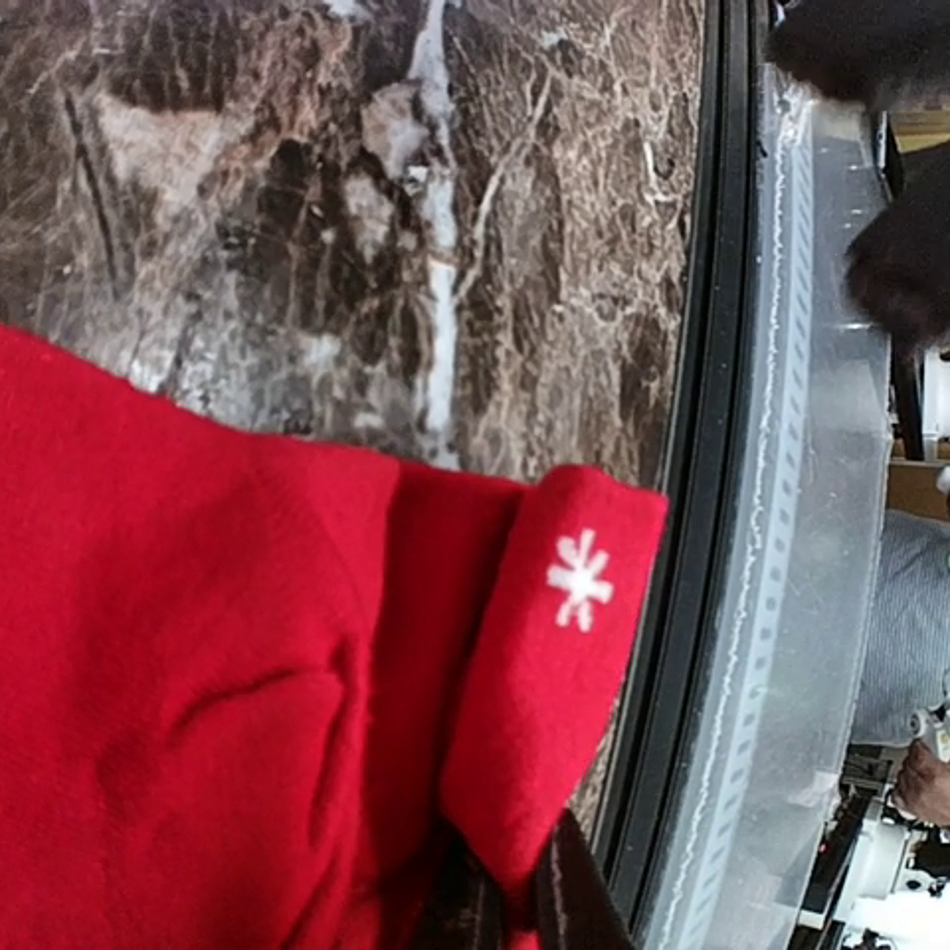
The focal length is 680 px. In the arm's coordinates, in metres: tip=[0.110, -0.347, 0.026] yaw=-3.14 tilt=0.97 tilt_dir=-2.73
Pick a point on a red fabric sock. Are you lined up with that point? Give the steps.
Red fabric sock: at (208, 671)
Where the gripper would land if lowered vertically: (440, 801)
Offset right in the image ~ -0.042 m
Offset up in the image ~ 0.037 m
Image right, in the arm's axes = (cos(yaw), sin(yaw)) = (cos(-3.14), sin(-3.14)) = (-1.000, -0.002)
Image up, in the arm's axes = (-sin(yaw), cos(yaw)) = (0.002, -1.000)
Move = offset right * image right + offset up * image up = -0.042 * (-1.000, -0.002) + 0.037 * (0.002, -1.000) = (0.042, -0.037) m
Target = tip + move = (0.110, -0.347) + (0.042, -0.037) = (0.152, -0.384) m
Distance to move = sqrt(0.042**2 + (-0.037)**2) = 0.056 m
Lined up (within 0.02 m)? 0.056 >= 0.02, so no
